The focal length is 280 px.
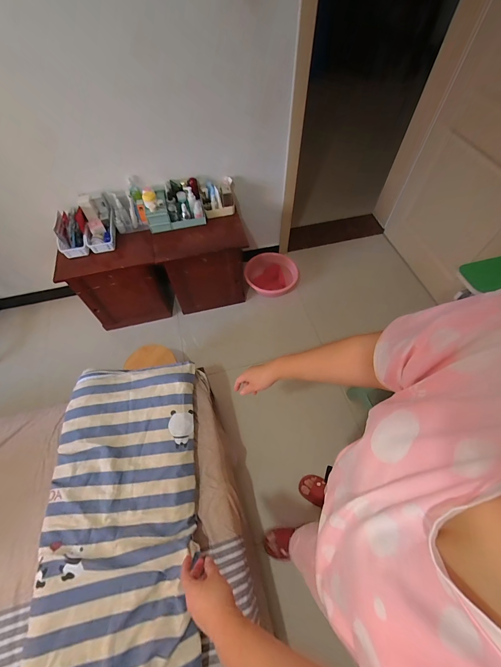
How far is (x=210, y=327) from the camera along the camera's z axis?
1.85 m

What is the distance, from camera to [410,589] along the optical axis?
21.5cm

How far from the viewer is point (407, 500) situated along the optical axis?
24.9cm

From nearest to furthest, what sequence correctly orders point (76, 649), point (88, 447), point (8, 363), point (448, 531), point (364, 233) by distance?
point (448, 531), point (76, 649), point (88, 447), point (8, 363), point (364, 233)

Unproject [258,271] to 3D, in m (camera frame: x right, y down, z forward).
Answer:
(0.046, -0.390, 1.762)

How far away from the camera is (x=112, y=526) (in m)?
0.80

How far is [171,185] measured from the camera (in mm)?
1350

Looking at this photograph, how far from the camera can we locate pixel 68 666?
0.65m

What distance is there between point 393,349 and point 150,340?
5.171 ft

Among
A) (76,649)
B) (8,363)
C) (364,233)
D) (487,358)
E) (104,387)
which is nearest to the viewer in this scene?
(487,358)

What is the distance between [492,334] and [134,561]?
0.94 meters

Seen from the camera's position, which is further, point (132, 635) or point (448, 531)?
point (132, 635)

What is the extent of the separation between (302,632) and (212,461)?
0.68 metres

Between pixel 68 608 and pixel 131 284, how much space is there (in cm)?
118.3

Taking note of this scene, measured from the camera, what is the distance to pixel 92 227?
4.268 feet

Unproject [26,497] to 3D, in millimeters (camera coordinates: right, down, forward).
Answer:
(-725, 529, 912)

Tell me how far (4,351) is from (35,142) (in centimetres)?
108.1

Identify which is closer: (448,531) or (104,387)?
(448,531)

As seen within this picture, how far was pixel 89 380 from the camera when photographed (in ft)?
3.40

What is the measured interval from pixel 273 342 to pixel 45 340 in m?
1.39

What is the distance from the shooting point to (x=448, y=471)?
233 millimetres

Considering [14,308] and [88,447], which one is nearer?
[88,447]

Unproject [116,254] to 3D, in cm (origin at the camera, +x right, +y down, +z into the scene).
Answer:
(-64.5, -38.0, 135.7)
